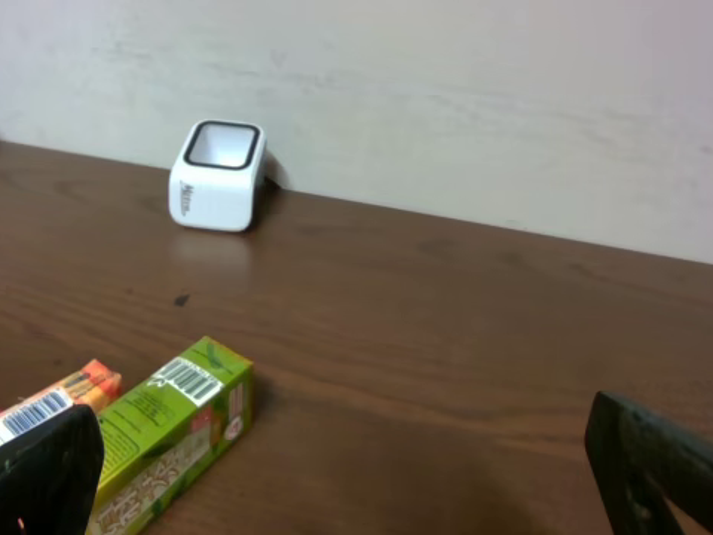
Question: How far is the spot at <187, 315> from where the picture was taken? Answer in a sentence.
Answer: The distance between the lens and the spot at <187, 315> is 37.6cm.

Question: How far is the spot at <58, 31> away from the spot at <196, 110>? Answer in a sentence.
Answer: A straight line from the spot at <58, 31> to the spot at <196, 110> would be 19.2cm long.

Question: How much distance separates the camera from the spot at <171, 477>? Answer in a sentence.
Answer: Measured from the camera, the spot at <171, 477> is 23.1cm away.

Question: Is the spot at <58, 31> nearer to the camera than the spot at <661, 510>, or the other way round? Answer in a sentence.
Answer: Of the two, the spot at <661, 510> and the spot at <58, 31>, the one nearest the camera is the spot at <661, 510>.

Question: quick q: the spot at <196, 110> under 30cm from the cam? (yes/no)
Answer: no

